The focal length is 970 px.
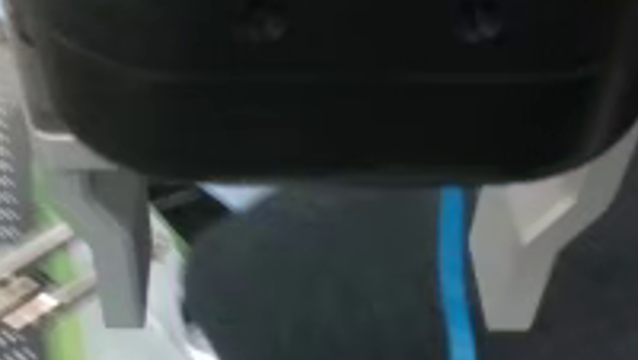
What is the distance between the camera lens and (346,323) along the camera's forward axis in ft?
3.357

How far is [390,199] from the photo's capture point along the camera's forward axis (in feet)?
3.426

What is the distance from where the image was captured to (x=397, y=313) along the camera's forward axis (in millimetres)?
1015

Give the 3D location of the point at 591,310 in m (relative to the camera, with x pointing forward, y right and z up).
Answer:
(0.955, 0.263, -0.127)

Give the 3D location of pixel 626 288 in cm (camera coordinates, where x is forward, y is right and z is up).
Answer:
(94.9, 29.3, -10.5)

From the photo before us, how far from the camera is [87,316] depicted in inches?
28.18

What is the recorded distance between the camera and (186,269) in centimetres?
107.8

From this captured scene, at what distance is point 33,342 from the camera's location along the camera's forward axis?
1.953 ft

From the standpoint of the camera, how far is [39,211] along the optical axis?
2.445 feet

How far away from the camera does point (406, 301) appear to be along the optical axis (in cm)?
101.5

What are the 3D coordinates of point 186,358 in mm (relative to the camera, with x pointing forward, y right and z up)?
(948, -131, -178)

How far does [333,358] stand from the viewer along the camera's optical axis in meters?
1.020
